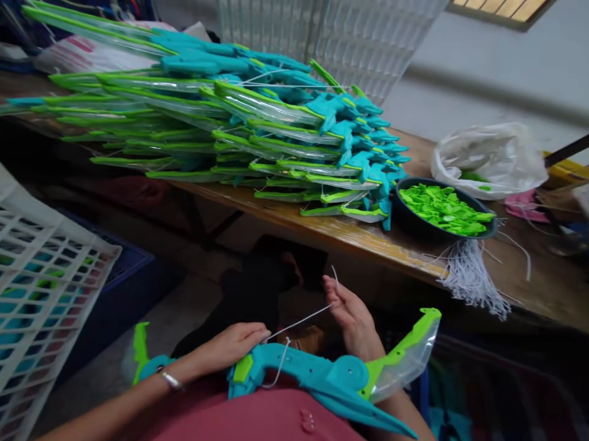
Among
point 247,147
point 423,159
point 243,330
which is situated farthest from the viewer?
point 423,159

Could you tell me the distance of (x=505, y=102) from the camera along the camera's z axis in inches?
56.94

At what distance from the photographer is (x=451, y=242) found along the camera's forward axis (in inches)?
22.20

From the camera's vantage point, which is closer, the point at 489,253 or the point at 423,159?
the point at 489,253

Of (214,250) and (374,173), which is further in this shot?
(214,250)

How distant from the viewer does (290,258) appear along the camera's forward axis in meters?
0.925

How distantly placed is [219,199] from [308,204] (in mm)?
241

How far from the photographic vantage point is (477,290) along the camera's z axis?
440 mm

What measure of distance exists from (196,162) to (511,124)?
3.242 ft

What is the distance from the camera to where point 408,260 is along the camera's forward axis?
0.477 metres

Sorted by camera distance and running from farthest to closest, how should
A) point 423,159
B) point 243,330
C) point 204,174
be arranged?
point 423,159
point 204,174
point 243,330

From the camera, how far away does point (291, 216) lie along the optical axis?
495 millimetres

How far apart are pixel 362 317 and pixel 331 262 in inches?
32.73

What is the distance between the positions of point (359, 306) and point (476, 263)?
1.223ft

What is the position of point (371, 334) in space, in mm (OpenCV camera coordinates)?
(140, 276, 353)

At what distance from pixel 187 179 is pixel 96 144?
357mm

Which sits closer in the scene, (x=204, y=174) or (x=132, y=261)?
(x=204, y=174)

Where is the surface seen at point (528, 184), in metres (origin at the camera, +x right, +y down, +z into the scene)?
(0.803, -0.166, 0.662)

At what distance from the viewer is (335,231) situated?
19.57 inches

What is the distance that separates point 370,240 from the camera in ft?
1.644

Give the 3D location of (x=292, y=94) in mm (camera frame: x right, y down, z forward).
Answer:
(-4, -469, 543)

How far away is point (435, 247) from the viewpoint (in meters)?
0.541

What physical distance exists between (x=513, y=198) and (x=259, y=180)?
3.506 feet
